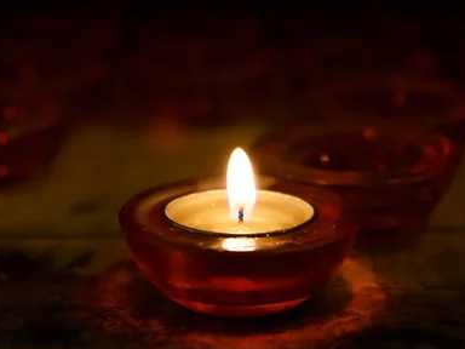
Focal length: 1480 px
Which of the red glass candle holder at (x=237, y=256) and the spot at (x=385, y=91) is the camera farther from?

In terms of distance to the camera, between the red glass candle holder at (x=237, y=256) and the spot at (x=385, y=91) the larger belongs to the spot at (x=385, y=91).

What depth does the camera see the lit candle at (x=239, y=207) at? Use cm.

Relative to the camera, the lit candle at (x=239, y=207) sits at a depth of 37.8cm.

Say the depth of the candle flame at (x=241, y=186). Use cm.

Relative to the camera, the candle flame at (x=241, y=186) sits at a depth of 38.0cm.

